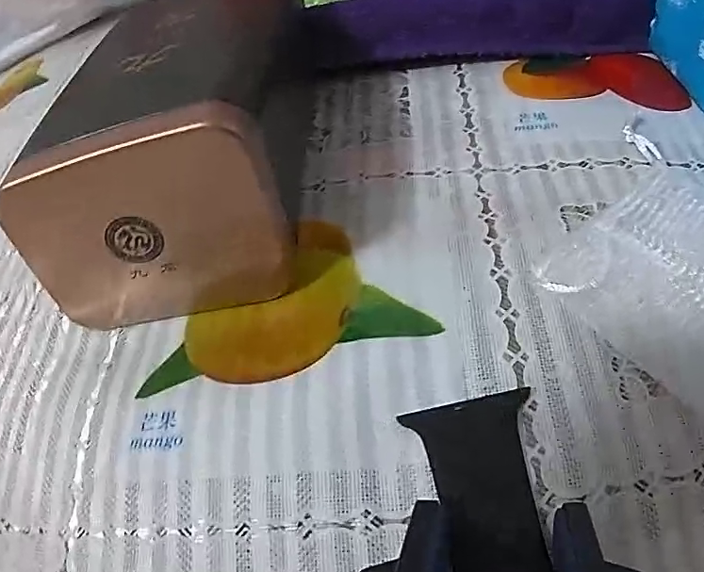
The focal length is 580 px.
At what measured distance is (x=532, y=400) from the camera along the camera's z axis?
5.29 inches

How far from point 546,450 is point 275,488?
0.065m

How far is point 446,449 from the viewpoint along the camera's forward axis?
0.130 m

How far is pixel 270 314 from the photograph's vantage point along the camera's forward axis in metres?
0.169

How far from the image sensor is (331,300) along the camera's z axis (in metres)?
0.168

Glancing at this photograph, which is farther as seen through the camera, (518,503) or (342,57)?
(342,57)

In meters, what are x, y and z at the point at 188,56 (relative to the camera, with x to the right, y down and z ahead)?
(-0.051, -0.067, 0.157)

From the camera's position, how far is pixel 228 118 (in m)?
0.133

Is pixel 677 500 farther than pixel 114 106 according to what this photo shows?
No

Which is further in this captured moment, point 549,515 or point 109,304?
point 109,304

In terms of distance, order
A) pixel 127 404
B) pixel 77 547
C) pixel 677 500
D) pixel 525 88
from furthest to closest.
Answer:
pixel 525 88
pixel 127 404
pixel 77 547
pixel 677 500

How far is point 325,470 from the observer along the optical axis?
0.133 m

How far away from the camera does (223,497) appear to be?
13.3 centimetres

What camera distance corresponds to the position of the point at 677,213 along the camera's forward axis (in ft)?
0.552

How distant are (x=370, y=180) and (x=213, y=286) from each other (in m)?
0.067

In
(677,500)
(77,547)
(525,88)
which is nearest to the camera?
(677,500)

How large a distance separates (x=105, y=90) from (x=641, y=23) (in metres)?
0.226

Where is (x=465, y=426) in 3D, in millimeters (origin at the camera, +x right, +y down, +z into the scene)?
(27, 33, 133)

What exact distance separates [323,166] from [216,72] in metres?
0.073

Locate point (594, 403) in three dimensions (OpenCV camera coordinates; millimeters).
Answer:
(59, 28, 130)

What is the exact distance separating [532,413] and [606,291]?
0.148 feet

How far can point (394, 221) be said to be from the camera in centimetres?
18.5

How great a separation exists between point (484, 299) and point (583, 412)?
0.142ft
